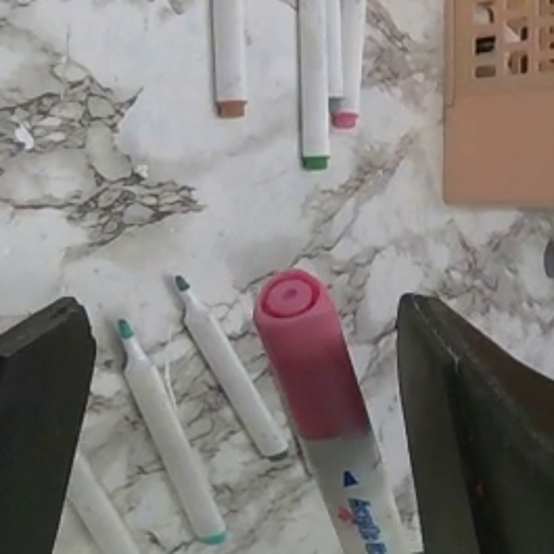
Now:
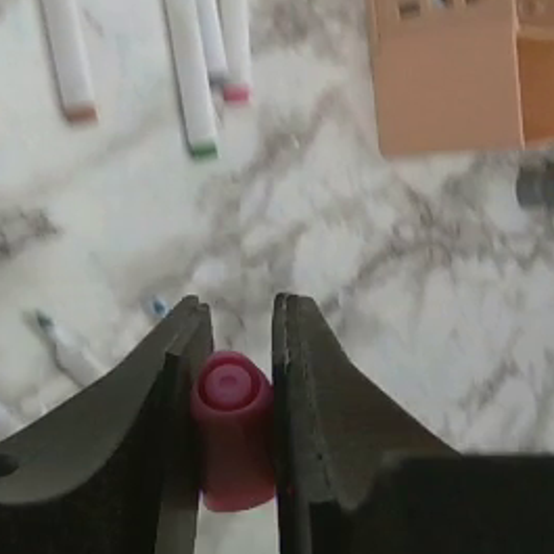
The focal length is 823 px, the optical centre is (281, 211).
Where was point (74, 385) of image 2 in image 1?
[193, 347]
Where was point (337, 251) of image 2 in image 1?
[402, 279]
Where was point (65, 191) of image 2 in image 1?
[208, 173]
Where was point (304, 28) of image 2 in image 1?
[396, 74]
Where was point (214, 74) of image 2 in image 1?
[332, 96]
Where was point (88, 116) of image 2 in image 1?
[237, 109]
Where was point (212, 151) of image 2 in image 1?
[322, 163]
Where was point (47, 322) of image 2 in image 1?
[185, 285]
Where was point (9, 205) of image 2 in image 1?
[166, 176]
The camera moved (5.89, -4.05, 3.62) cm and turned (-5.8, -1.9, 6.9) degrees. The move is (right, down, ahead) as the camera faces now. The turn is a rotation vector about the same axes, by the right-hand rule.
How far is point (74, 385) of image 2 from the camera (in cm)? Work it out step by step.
Match in image 1: (193, 347)
Lens distortion: small
Corrected for the turn = (193, 347) rotated by (5.8, 1.9, -6.9) degrees = (233, 270)
Shift in x = 233 - 74 = 159 px
Pixels from centre = 233 - 281 = -48 px
Depth = (focal length · move right - pixels from centre · move ahead) / shift = (823 · 5.89 - (-48) · 3.62) / 159 = (4847.47 - (-173.76)) / 159 = 5021.23 / 159 = 31.6 cm
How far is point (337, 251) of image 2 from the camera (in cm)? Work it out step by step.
Match in image 1: (402, 279)
Lens distortion: small
Corrected for the turn = (402, 279) rotated by (5.8, 1.9, -6.9) degrees = (432, 179)
Shift in x = 432 - 337 = 95 px
Pixels from centre = 432 - 281 = 151 px
Depth = (focal length · move right - pixels from centre · move ahead) / shift = (823 · 5.89 - 151 · 3.62) / 95 = (4847.47 - 546.62) / 95 = 4300.85 / 95 = 45.3 cm
